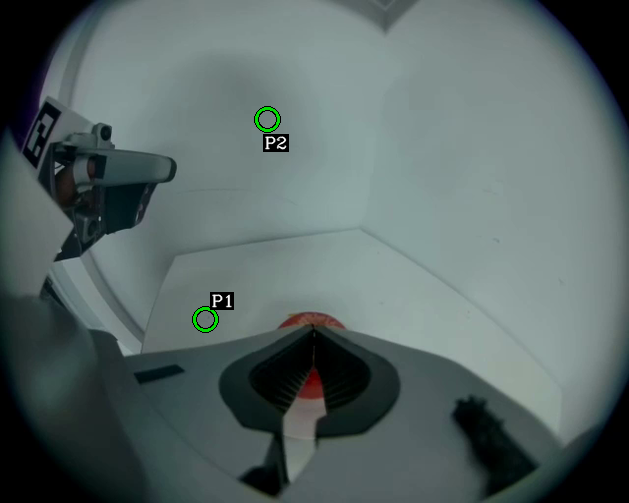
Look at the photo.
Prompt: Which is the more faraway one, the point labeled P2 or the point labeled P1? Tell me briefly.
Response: That would be the point labeled P2.

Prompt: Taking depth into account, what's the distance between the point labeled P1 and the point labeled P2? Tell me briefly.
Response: Approximately 0.442 metres.

